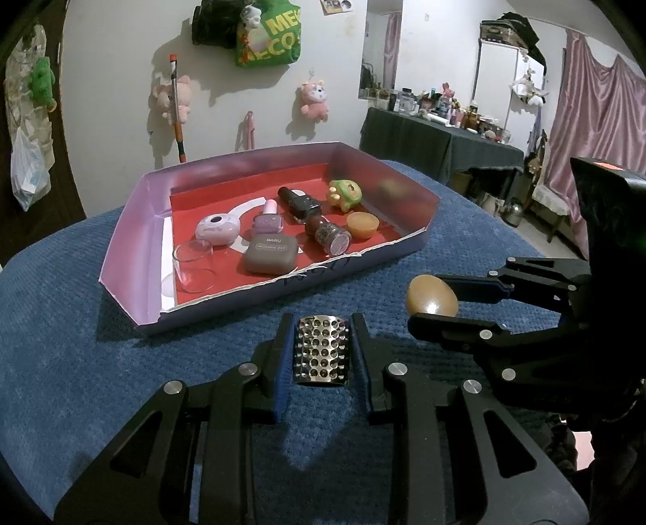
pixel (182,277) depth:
19cm
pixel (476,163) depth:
117cm
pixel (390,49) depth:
117cm
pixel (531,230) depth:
191cm
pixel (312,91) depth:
113cm
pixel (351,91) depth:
129cm
